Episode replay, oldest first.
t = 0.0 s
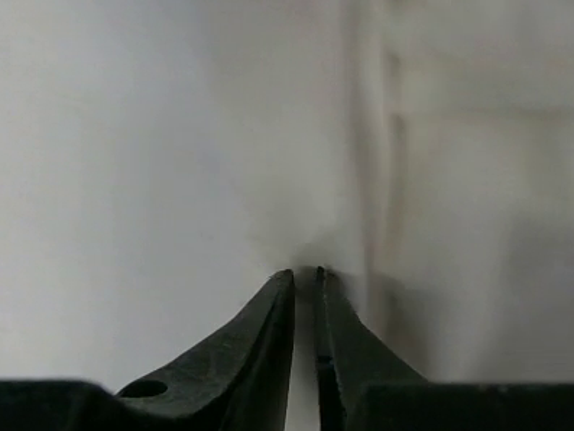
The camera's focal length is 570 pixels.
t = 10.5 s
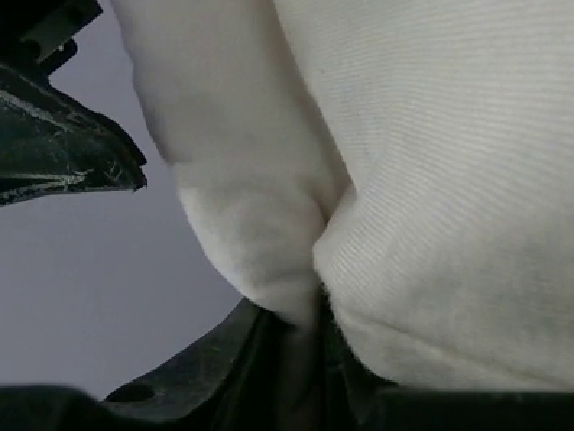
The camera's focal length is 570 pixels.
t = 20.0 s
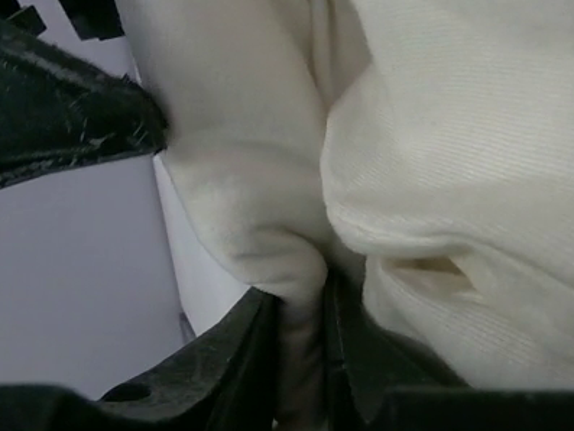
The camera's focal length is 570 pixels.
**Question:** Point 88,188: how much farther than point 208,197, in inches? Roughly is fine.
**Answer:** 19

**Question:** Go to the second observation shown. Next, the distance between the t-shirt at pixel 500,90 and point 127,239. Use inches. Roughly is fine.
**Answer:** 23

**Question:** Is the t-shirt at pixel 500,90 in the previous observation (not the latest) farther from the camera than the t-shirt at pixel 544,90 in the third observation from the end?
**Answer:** No.

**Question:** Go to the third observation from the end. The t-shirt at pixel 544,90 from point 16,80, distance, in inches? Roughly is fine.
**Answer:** 7

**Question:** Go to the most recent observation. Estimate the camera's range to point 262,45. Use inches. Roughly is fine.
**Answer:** 4

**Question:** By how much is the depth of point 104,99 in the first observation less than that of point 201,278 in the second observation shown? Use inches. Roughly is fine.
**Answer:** 18

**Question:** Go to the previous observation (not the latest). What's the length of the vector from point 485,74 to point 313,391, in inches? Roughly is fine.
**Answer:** 3

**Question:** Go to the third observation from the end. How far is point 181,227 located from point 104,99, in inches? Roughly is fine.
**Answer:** 2

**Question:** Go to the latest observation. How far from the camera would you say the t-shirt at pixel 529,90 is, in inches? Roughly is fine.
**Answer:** 3

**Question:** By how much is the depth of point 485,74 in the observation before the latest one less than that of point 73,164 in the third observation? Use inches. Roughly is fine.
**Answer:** 2

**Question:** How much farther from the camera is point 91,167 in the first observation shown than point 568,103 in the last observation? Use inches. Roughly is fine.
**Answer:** 5

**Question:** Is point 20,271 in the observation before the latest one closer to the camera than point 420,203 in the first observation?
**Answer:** No.

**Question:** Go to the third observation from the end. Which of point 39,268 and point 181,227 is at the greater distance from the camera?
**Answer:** point 39,268

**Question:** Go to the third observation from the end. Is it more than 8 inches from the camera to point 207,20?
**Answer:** No.

